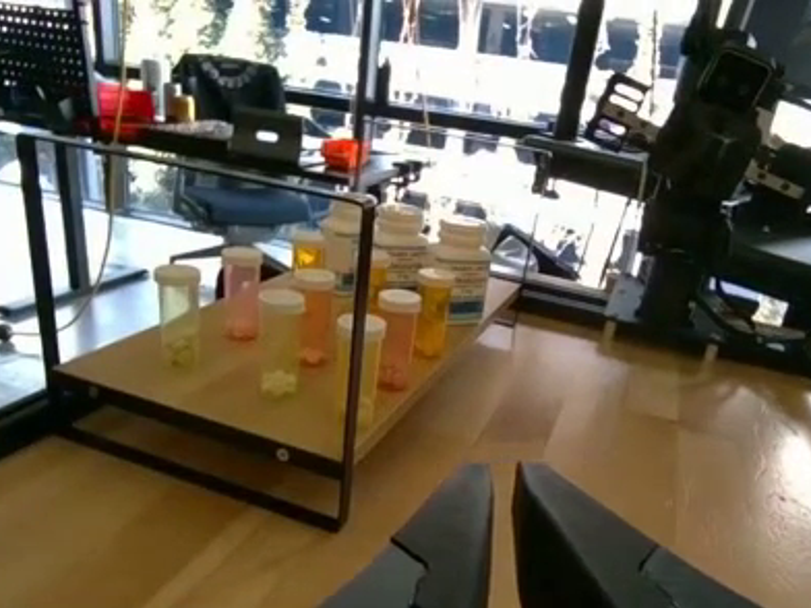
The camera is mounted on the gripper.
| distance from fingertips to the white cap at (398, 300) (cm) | 31.7 |
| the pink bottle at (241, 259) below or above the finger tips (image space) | above |
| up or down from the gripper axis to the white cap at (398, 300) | down |
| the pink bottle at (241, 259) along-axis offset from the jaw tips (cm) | 36.2 |
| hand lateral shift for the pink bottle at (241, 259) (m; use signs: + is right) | -0.149 |
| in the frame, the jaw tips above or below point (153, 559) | above |
